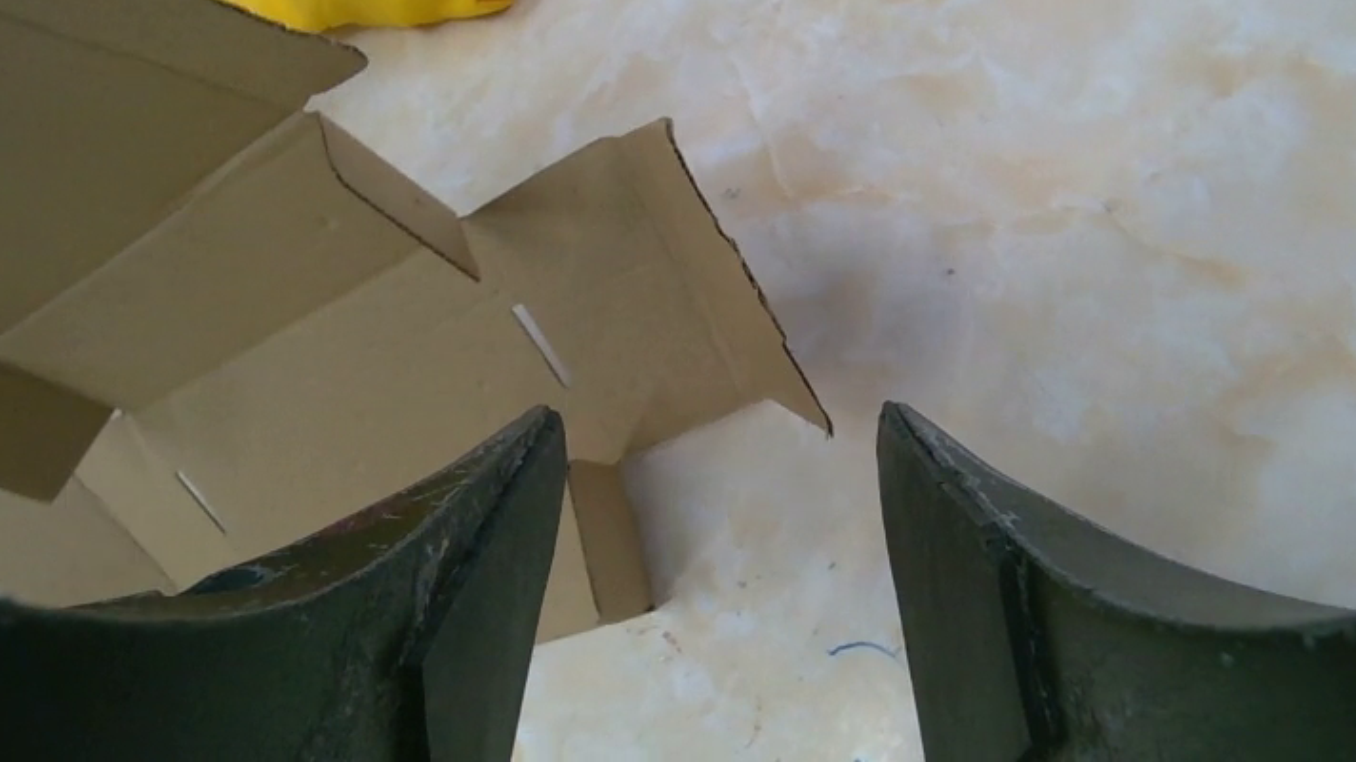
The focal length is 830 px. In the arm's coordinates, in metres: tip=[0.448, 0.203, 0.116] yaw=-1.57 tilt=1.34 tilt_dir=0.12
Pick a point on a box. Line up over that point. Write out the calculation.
Box: pixel (240, 332)
Spot straight below the gripper: (888, 516)
Gap right in the image: about -0.186 m
Gap up in the image: about 0.061 m
Image right, in the arm's axes = (cos(yaw), sin(yaw)) = (cos(-1.57), sin(-1.57)) = (0.001, -1.000)
Image up, in the arm's axes = (-sin(yaw), cos(yaw)) = (1.000, 0.001)
Move = gap right * image right + gap up * image up = -0.186 * (0.001, -1.000) + 0.061 * (1.000, 0.001) = (0.061, 0.186) m
New position = tip + move = (0.448, 0.203) + (0.061, 0.186) = (0.509, 0.389) m
Distance to move = sqrt(0.061^2 + 0.186^2) = 0.196 m
Lined up before the move (within 0.02 m)? 0.196 >= 0.02, so no
